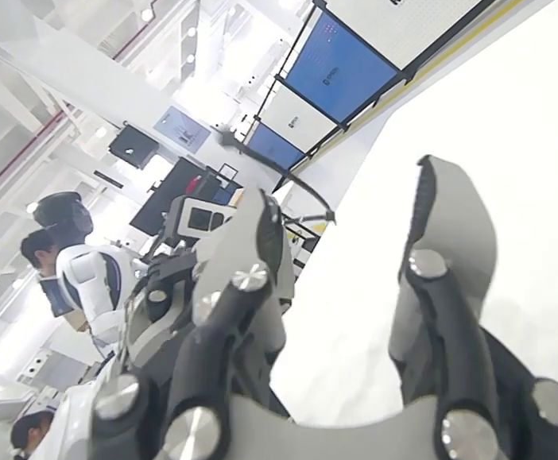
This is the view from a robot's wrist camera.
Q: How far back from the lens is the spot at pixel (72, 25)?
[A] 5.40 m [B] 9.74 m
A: A
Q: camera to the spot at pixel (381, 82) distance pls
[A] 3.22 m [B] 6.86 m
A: A
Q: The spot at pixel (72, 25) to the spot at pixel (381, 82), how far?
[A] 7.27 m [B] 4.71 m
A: B
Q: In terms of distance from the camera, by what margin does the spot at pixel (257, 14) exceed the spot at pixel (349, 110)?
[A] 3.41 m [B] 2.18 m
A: B
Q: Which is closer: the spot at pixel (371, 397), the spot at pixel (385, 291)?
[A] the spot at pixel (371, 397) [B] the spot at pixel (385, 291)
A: A
